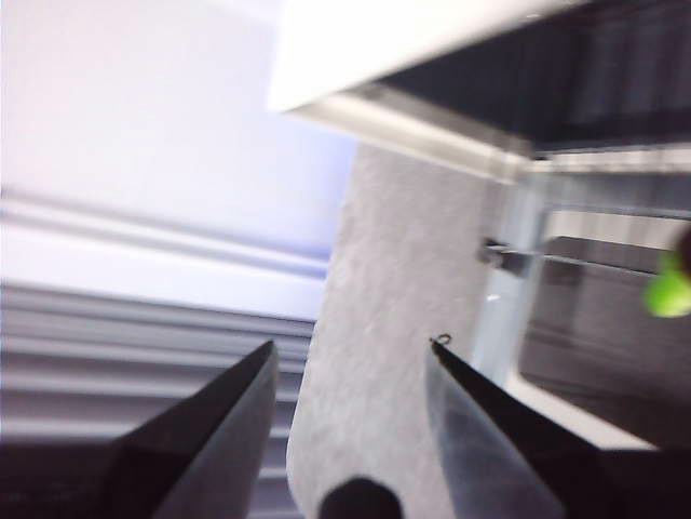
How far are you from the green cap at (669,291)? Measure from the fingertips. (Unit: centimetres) 11.0 cm
